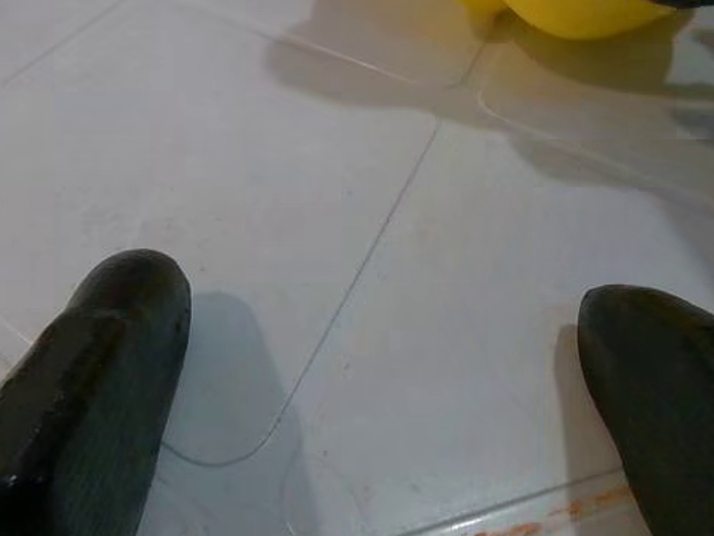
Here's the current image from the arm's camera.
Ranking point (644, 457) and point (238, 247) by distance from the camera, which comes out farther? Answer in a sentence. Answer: Out of point (644, 457) and point (238, 247), the one further from the camera is point (238, 247).
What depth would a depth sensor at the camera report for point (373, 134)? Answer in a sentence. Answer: Measured from the camera, point (373, 134) is 14.6 cm away.
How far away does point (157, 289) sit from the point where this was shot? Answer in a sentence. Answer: As far as I can tell, point (157, 289) is 8.8 cm from the camera.
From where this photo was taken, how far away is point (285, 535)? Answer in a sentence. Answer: Point (285, 535) appears at a camera distance of 8.9 cm.
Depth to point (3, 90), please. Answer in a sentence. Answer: The distance between the lens and point (3, 90) is 15.8 cm.
